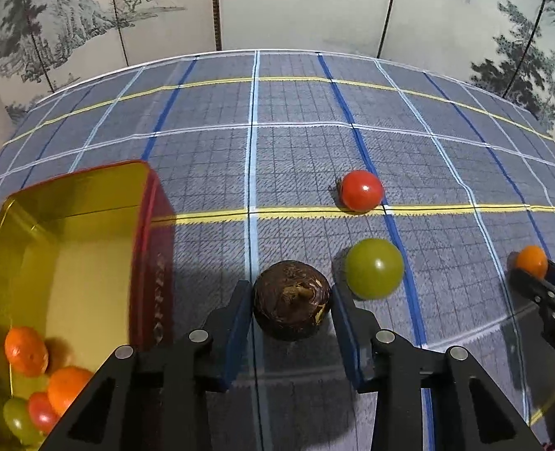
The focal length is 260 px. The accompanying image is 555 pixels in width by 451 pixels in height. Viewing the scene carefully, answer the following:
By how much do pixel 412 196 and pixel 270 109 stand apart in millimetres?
169

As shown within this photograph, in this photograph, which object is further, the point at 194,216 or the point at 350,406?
the point at 194,216

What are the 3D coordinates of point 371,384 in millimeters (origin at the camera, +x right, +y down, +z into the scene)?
(28, 49, 63)

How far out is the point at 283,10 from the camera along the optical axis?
0.521m

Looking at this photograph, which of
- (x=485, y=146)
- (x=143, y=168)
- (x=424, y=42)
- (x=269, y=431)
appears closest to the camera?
(x=269, y=431)

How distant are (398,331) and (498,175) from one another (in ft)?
0.811

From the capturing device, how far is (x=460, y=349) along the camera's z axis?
6.0cm

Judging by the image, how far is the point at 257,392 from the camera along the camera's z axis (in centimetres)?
11.9

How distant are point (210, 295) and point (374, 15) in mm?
806

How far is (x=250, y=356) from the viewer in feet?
0.427

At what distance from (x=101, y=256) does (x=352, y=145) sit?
23.7 cm

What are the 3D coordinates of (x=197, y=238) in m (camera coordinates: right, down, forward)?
(-0.056, 0.009, 0.170)

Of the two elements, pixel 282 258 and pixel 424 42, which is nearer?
pixel 282 258

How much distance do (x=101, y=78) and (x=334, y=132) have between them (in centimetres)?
45.6

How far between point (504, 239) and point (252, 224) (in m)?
0.234

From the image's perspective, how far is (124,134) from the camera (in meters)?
0.236

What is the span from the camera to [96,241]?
6.44 inches

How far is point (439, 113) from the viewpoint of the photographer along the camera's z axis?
0.914 ft

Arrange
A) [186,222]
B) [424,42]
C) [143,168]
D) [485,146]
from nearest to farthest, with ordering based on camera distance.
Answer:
[143,168]
[186,222]
[485,146]
[424,42]

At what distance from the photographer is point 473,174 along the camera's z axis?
215 millimetres

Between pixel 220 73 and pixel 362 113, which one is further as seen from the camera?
pixel 220 73

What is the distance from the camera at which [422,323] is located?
0.138m

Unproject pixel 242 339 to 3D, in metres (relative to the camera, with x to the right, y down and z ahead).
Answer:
(-0.014, 0.044, 0.091)
